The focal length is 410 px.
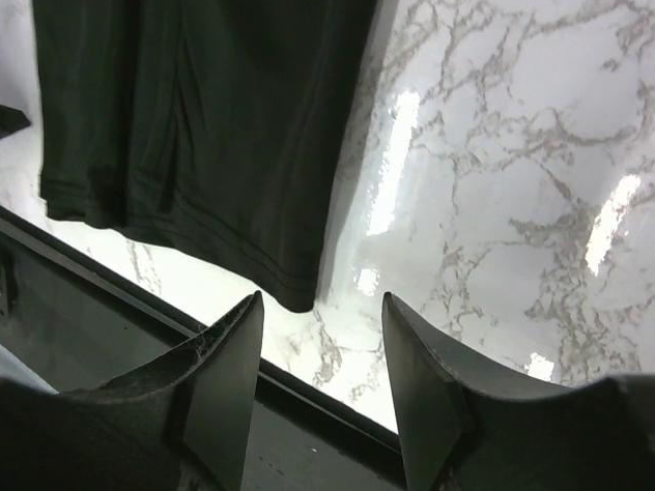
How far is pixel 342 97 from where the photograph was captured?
0.508ft

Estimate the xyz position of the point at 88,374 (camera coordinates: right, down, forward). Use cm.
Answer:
(-19.1, 10.3, 32.0)

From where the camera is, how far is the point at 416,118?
0.154m

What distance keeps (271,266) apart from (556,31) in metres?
0.142

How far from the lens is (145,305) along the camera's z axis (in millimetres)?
269

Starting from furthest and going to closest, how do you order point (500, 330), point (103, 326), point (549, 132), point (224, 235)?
point (103, 326), point (224, 235), point (500, 330), point (549, 132)

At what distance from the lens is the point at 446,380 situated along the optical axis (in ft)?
0.240

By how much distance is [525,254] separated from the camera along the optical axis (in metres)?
0.146

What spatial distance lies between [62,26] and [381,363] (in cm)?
26.2

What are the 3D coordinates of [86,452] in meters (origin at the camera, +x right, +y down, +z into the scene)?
(-0.028, 0.024, 0.046)

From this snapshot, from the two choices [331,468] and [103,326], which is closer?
[331,468]

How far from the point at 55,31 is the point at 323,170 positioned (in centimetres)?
20.3

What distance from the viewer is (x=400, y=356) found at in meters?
0.112

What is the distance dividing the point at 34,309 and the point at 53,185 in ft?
0.448

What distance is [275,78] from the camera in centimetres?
17.4

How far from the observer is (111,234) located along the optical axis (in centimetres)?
26.9

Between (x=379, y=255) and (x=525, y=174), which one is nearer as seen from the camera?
(x=525, y=174)

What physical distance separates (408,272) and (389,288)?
0.040 ft

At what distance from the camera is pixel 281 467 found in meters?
0.234

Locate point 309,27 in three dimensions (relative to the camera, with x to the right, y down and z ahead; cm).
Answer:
(-0.7, -8.7, 16.1)

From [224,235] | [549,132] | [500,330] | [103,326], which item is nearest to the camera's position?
[549,132]

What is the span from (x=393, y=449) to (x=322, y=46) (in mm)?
184
